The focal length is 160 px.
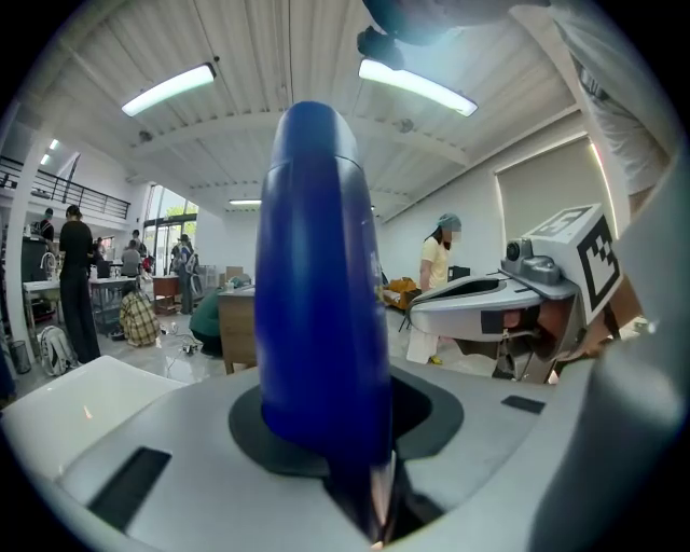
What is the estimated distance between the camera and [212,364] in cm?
121.5

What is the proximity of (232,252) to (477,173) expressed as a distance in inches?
236.19

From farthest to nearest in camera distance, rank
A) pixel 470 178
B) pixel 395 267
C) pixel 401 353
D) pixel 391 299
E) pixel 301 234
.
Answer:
1. pixel 395 267
2. pixel 391 299
3. pixel 470 178
4. pixel 401 353
5. pixel 301 234

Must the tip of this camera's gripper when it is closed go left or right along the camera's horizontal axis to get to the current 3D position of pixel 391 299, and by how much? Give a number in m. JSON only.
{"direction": "right", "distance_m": 1.098}

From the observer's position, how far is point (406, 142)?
1.722 metres

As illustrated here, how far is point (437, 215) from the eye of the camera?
305.1 cm

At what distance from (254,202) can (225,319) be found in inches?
130.47

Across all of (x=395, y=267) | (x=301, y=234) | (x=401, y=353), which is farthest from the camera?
(x=395, y=267)

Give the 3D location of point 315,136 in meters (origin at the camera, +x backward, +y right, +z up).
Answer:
(-0.058, -0.013, 0.062)

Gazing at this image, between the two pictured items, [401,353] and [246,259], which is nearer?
[401,353]

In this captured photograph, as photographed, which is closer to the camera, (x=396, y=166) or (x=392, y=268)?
(x=396, y=166)

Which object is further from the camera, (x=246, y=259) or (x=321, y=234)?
(x=246, y=259)

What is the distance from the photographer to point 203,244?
12.777 ft

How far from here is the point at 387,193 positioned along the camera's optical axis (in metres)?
3.669

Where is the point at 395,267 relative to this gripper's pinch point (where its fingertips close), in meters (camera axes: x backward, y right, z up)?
(-4.668, 1.499, 0.283)

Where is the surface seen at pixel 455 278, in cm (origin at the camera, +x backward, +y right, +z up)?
(-222.9, 169.9, -4.9)

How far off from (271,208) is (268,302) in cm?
3.7

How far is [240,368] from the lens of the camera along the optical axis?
4.134 feet

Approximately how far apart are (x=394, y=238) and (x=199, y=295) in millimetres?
5418

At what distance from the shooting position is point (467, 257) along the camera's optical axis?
2.403m

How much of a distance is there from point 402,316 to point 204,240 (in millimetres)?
5734

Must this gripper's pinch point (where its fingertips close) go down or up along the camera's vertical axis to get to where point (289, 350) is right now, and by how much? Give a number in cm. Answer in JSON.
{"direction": "up", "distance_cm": 2.6}

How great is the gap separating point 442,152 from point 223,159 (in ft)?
11.612

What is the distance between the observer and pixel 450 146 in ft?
5.898

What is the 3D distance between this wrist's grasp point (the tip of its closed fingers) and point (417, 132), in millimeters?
2723

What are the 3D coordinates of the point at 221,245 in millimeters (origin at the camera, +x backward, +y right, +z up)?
(-4067, -3618, 889)

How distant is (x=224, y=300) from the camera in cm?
102.0
